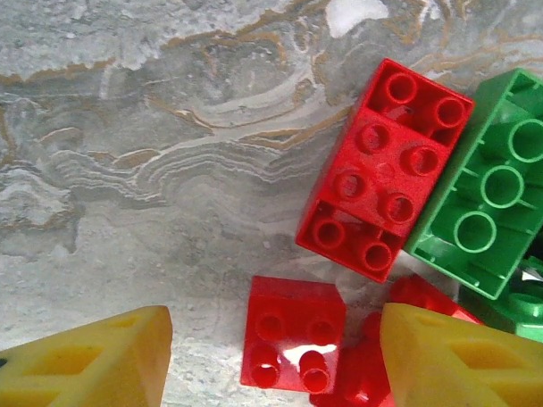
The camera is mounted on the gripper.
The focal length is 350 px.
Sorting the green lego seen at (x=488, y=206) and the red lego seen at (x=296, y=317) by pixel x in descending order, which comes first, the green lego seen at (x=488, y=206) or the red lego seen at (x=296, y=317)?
the green lego

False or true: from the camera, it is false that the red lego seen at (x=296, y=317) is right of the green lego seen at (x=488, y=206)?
true

